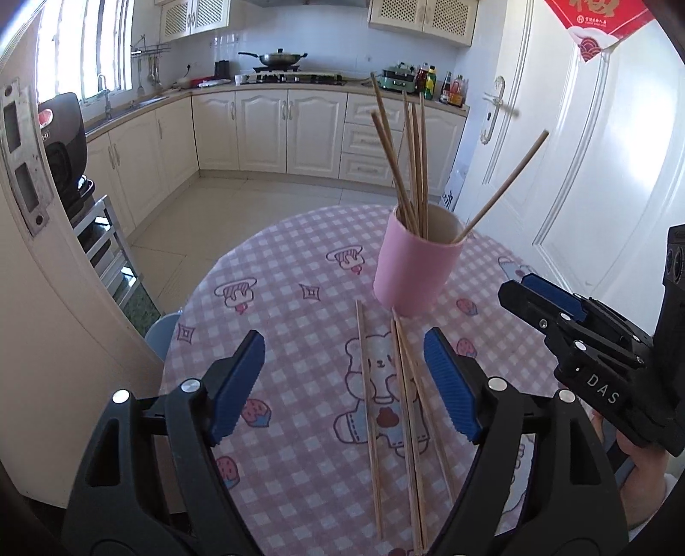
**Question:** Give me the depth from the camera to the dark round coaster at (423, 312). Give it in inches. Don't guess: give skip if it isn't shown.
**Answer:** skip

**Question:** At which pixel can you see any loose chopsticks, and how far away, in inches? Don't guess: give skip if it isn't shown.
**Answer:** (405, 385), 9.1 inches

